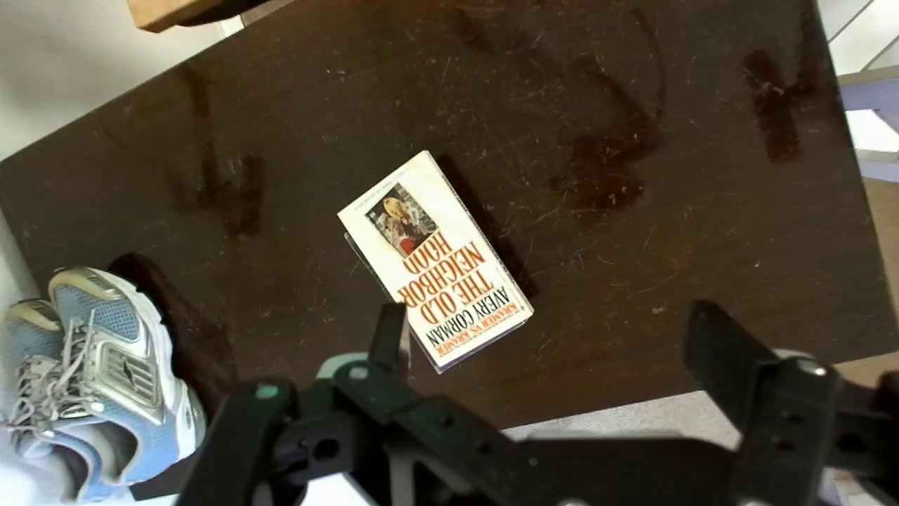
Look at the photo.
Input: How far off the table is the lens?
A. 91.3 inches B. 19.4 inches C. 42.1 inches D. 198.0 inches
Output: B
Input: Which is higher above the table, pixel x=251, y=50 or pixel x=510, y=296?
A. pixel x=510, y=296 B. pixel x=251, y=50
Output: A
